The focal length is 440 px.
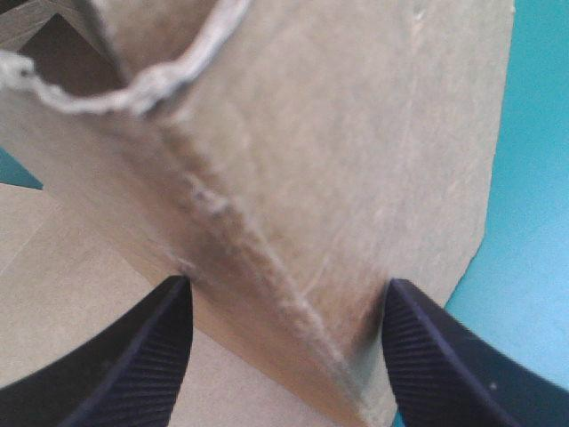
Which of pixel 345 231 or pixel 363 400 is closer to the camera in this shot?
pixel 345 231

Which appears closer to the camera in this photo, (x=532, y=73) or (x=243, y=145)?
(x=243, y=145)

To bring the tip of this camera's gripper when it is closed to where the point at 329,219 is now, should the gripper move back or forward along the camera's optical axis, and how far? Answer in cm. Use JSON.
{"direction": "back", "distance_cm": 3.5}

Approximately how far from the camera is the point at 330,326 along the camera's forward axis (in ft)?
0.333

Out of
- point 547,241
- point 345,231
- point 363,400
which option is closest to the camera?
point 345,231

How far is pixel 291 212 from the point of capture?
7.7 cm

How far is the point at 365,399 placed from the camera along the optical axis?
0.462 feet

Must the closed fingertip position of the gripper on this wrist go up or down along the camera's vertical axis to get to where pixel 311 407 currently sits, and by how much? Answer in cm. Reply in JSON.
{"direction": "down", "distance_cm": 6.8}

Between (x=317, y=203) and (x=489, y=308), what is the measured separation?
15.4 centimetres

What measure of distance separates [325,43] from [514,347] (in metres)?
0.175

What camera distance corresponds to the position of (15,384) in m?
0.069

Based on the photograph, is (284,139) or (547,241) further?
(547,241)

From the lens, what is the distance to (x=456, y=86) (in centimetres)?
11.4

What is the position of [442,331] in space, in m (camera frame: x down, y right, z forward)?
(0.028, 0.033, 0.091)

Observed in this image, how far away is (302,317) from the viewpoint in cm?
9.4

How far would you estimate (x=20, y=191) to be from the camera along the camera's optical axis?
13.94 inches

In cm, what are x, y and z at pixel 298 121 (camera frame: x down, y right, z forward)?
(-1.2, 0.2, 7.2)

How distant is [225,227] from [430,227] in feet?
0.281

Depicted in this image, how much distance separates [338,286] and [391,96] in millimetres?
43

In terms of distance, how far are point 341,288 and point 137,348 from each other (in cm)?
4.5

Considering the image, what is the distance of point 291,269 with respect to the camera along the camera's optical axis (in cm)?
8.2

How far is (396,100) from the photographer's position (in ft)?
0.305

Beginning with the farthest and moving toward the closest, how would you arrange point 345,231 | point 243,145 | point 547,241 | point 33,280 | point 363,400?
point 33,280, point 547,241, point 363,400, point 345,231, point 243,145

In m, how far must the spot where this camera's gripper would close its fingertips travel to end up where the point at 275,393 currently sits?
0.112

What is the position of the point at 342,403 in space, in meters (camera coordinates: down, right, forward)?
(0.069, 0.020, 0.146)

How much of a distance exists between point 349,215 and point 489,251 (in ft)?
0.482

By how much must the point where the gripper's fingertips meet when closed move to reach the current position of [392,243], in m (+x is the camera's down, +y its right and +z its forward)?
(-0.019, 0.027, -0.006)
